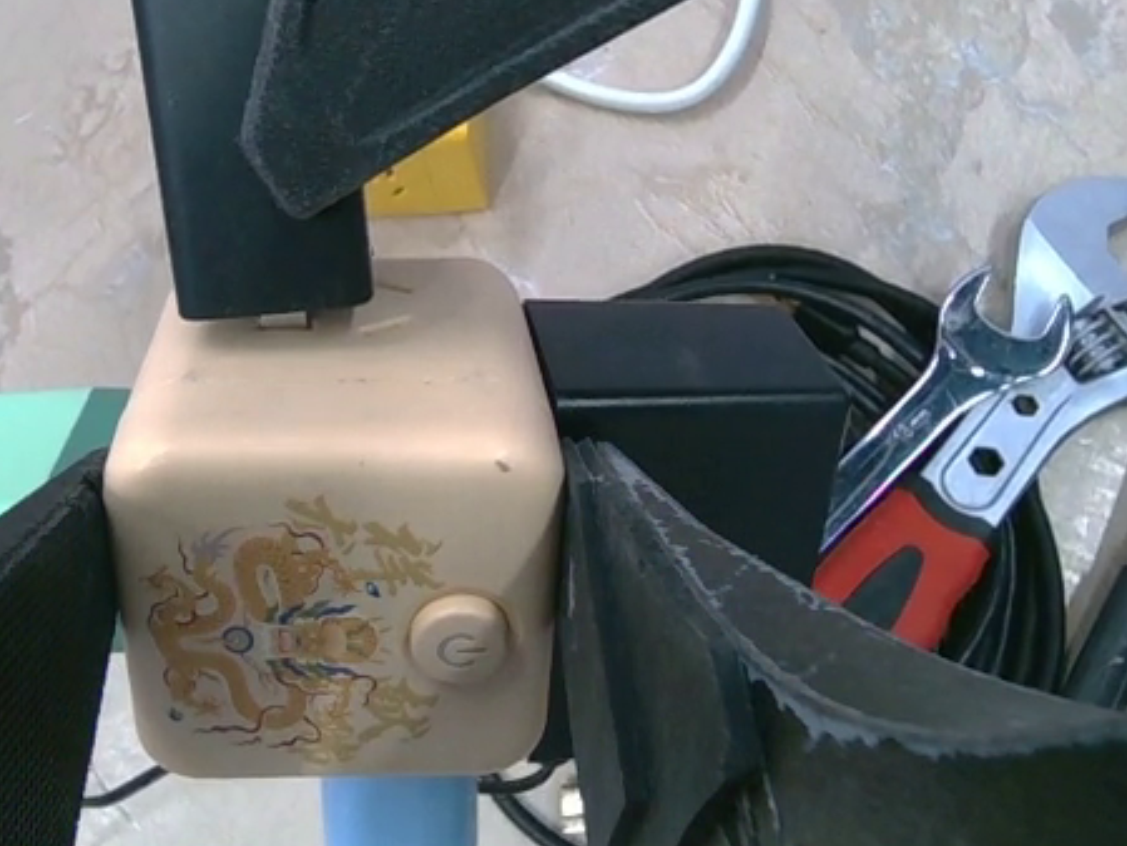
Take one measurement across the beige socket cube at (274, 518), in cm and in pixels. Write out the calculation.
Physical size ≈ 5.3 cm
Edges: (111, 521), (558, 515)
Apparent size = √((558 − 111)² + (521 − 515)²) = 447 px
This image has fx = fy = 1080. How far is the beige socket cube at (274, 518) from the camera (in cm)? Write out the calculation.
Distance from the camera = focal length × physical size / apparent size = 1080 × 5.3 / 447 = 12.8 cm
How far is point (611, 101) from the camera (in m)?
0.372
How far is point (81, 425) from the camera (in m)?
0.169
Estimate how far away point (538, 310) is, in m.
0.172
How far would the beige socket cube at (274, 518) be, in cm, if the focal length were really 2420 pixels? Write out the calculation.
Distance from the camera = focal length × physical size / apparent size = 2420 × 5.3 / 447 = 28.7 cm
